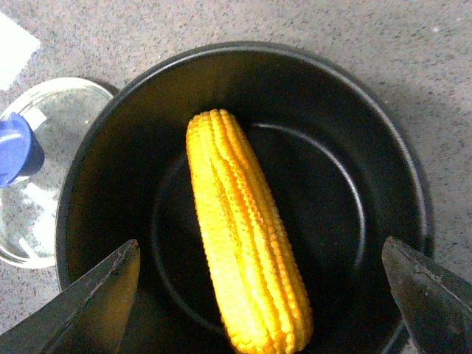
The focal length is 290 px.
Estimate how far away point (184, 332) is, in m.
0.189
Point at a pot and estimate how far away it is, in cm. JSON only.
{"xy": [340, 169], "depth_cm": 19.4}
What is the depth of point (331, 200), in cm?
19.4
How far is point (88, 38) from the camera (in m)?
0.281
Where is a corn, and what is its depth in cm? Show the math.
Position in the image: (258, 284)
Endpoints: (203, 245), (281, 223)
Size in the image = √((281 − 203)² + (245 − 223)²) = 81 px
Actual size ≈ 4.6 cm
Distance = focal length × actual size ÷ size in the image = 290 × 4.6 ÷ 81 = 16.5 cm
